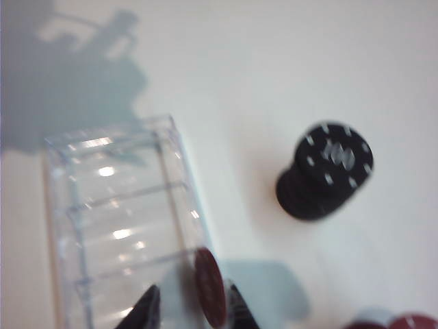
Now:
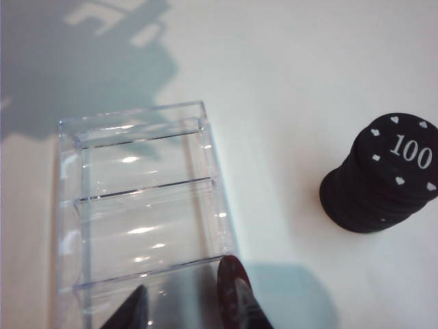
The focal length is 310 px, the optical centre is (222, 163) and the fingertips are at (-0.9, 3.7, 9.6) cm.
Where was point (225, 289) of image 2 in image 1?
[201, 275]
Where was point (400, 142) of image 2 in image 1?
[329, 149]
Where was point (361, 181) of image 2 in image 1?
[302, 182]
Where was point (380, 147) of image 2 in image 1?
[314, 154]
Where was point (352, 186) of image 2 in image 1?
[297, 185]
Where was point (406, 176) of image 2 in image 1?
[335, 178]
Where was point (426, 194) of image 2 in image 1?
[350, 190]
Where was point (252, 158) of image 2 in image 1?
[218, 161]
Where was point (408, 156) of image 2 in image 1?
[336, 161]
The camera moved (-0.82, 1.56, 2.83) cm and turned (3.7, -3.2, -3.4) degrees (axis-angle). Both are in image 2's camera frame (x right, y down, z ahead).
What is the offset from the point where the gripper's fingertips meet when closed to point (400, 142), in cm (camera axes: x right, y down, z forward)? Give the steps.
In image 1: (329, 149)
Lens distortion: small
Without the rotation = (329, 149) rotated by (-3.7, 3.2, 3.4) degrees = (349, 176)
Parallax in x = 349 - 400 = -51 px
Pixels from centre = 349 - 222 = 127 px
Depth = (focal length × move right - pixels from centre × move ahead) / parallax = (310 × (-0.82) - 127 × 2.83) / (-51) = (-254.2 - 359.41) / (-51) = -613.61 / (-51) = 12.0 cm
Right of the camera = (x - centre x) × depth / focal length = (400 - 222) × 12.0 / 310 = 6.9 cm
Down from the camera = (y - centre y) × depth / focal length = (142 - 163) × 12.0 / 310 = -0.8 cm
From the fingertips = (right, down, depth) - fingertips = (6.9, -0.8, 12.0) - (-0.9, 3.7, 9.6) = (7.8, -4.5, 2.4) cm
Would closing now pinch that exact spot? no
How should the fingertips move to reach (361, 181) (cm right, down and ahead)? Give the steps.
In image 1: (302, 182)
Lens distortion: small
Without the rotation = (302, 182) rotated by (-3.7, 3.2, 3.4) degrees = (319, 208)
Parallax in x = 319 - 361 = -42 px
Pixels from centre = 319 - 222 = 97 px
Depth = (focal length × move right - pixels from centre × move ahead) / parallax = (310 × (-0.82) - 97 × 2.83) / (-42) = (-254.2 - 274.51) / (-42) = -528.71 / (-42) = 12.6 cm
Right of the camera = (x - centre x) × depth / focal length = (361 - 222) × 12.6 / 310 = 5.6 cm
Down from the camera = (y - centre y) × depth / focal length = (181 - 163) × 12.6 / 310 = 0.7 cm
From the fingertips = (right, down, depth) - fingertips = (5.6, 0.7, 12.6) - (-0.9, 3.7, 9.6) = (6.5, -3.0, 3.0) cm
Would closing now pinch that exact spot? no
